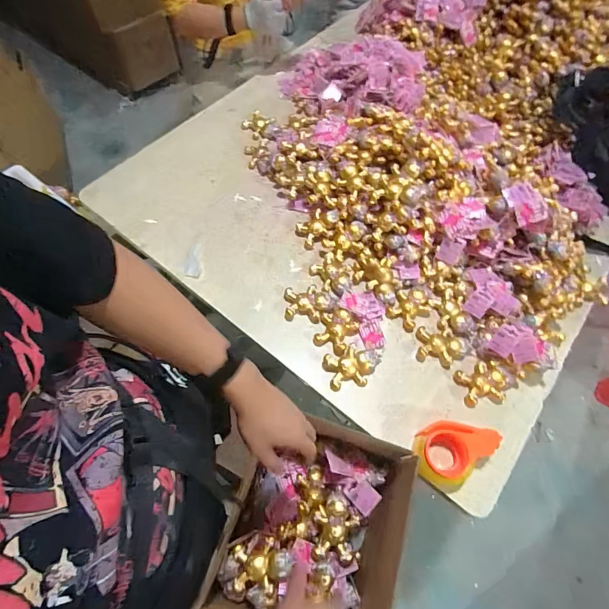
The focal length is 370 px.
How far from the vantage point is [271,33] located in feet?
3.469

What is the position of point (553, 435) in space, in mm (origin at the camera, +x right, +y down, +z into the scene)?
(958, 504, 1428)

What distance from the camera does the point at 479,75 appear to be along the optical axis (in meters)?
1.137

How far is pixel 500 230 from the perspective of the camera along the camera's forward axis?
831 mm

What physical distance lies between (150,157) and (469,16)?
3.759 ft

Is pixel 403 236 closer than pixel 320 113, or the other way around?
pixel 403 236

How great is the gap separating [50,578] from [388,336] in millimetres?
700

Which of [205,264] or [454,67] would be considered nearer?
[205,264]

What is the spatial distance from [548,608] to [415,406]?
1.100 meters

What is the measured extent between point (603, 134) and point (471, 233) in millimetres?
604

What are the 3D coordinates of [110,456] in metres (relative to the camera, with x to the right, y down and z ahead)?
(-0.140, 0.110, 0.267)

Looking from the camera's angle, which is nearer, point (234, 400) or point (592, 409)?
point (234, 400)

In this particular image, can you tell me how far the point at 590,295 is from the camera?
869 mm

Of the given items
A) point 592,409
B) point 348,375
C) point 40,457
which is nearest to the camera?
point 40,457

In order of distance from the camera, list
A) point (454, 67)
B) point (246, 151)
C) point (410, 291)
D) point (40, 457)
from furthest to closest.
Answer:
point (454, 67)
point (246, 151)
point (410, 291)
point (40, 457)

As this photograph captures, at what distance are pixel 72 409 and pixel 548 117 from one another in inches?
50.60

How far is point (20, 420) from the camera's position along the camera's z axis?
0.238 meters

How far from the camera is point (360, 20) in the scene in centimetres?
128.4

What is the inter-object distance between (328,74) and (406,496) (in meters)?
1.123

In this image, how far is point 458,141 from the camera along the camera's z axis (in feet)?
3.098

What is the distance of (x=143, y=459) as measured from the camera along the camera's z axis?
0.342m

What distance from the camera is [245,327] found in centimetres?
82.6

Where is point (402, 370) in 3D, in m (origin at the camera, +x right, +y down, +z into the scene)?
(0.209, 0.141, 0.788)
